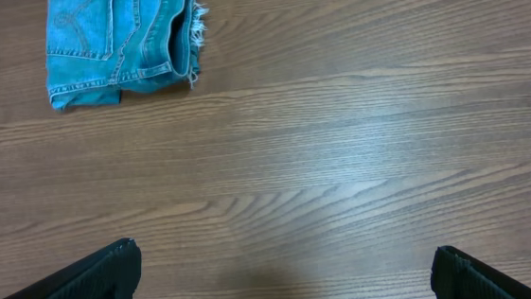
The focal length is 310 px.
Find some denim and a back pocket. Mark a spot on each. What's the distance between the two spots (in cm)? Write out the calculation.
Denim: at (124, 28), depth: about 44.4 cm
Back pocket: at (80, 2), depth: about 45.9 cm
Offset across the image: about 8.8 cm
Depth offset = 45.9 - 44.4 = 1.5 cm
Total distance = sqrt(offset across the image^2 + depth offset^2) = sqrt(8.8^2 + 1.5^2) = 8.9 cm
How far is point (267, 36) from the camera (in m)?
0.48
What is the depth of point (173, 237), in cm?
43.5
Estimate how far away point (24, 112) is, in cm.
49.8
